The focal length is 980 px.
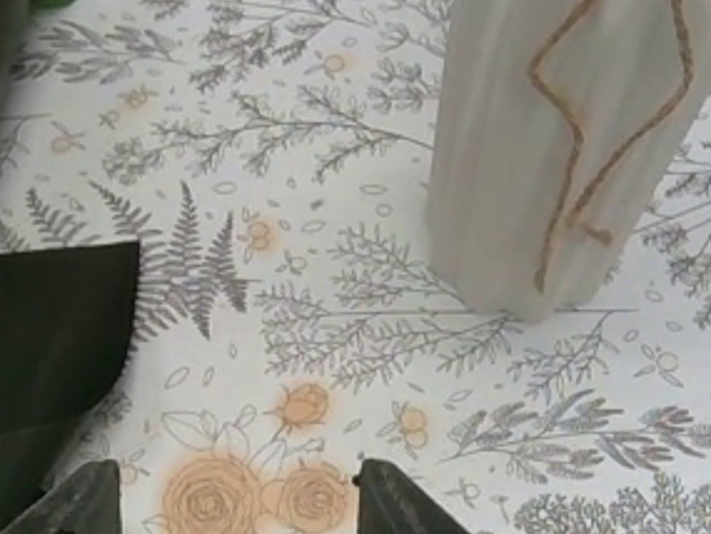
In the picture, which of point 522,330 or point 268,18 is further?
point 268,18

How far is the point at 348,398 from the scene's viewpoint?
1.333ft

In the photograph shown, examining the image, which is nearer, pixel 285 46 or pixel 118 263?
pixel 118 263

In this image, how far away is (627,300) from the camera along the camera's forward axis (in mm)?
425

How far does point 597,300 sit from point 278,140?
0.16m

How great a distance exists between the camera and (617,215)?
1.103 ft

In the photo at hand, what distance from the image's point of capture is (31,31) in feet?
1.59

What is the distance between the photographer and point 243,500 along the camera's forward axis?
388 millimetres

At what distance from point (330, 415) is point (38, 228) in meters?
0.16

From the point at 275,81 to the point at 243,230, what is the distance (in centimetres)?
8.0

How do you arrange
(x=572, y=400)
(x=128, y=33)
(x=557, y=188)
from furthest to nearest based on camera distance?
(x=128, y=33)
(x=572, y=400)
(x=557, y=188)

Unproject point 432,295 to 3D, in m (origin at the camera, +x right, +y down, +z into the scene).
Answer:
(0.032, 0.013, 0.425)

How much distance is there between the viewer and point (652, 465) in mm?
395

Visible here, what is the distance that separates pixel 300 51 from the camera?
0.48 meters

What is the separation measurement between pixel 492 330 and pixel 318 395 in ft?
0.26

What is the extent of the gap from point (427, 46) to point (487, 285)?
14.1 cm

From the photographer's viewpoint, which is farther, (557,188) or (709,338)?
(709,338)

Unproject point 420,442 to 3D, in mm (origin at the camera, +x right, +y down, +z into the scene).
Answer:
(26, 71, 398)

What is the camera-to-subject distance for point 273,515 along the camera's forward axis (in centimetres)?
38.5

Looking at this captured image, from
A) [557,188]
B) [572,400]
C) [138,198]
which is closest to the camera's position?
[557,188]

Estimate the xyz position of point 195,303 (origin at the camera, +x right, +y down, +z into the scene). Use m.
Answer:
(-0.070, 0.016, 0.424)

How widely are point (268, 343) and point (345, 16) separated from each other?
6.75 inches

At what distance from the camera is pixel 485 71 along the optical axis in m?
0.29
